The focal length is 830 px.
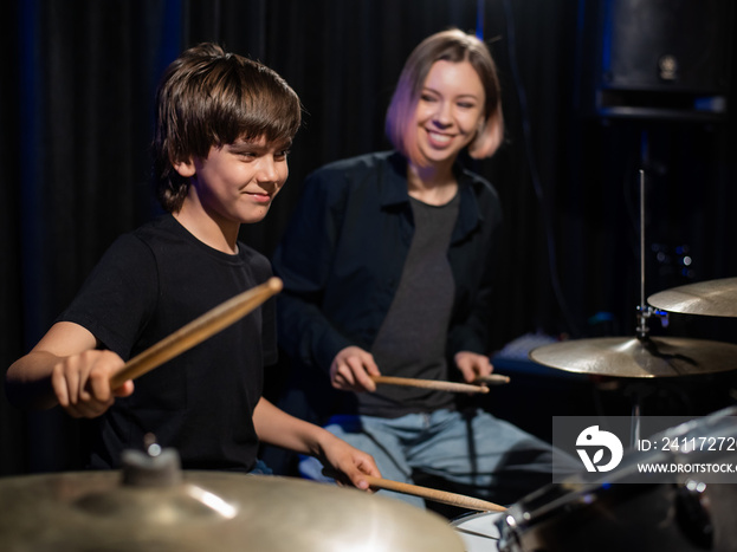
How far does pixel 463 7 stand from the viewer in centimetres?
295

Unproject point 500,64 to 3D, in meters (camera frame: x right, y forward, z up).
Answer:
(0.50, 3.12, 0.79)

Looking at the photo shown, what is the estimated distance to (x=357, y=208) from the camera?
2.08 m

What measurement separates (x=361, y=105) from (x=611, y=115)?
86 centimetres

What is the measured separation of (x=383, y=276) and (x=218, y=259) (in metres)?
0.70

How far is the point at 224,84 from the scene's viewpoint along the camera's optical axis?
4.60 feet

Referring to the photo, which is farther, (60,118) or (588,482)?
(60,118)

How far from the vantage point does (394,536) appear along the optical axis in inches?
28.1

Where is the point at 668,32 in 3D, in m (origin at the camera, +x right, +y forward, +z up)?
(0.98, 2.72, 0.80)

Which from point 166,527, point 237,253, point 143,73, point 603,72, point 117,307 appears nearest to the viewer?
point 166,527

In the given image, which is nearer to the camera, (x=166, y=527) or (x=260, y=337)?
(x=166, y=527)

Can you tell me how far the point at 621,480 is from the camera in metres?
0.85

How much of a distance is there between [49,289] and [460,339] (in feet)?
3.27

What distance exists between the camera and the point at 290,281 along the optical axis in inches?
79.9

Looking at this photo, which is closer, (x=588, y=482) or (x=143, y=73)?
(x=588, y=482)

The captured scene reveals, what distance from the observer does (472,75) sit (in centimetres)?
210

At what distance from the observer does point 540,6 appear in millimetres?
3207

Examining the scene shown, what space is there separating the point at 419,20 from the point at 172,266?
5.75 feet

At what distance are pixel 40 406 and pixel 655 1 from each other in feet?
7.75

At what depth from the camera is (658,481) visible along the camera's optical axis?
2.82 ft

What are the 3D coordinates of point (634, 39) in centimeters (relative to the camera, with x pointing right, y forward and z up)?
(87, 272, 77)

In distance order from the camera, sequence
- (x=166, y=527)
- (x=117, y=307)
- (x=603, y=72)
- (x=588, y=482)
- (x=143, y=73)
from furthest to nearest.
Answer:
1. (x=603, y=72)
2. (x=143, y=73)
3. (x=117, y=307)
4. (x=588, y=482)
5. (x=166, y=527)

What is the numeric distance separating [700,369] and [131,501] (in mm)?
1113
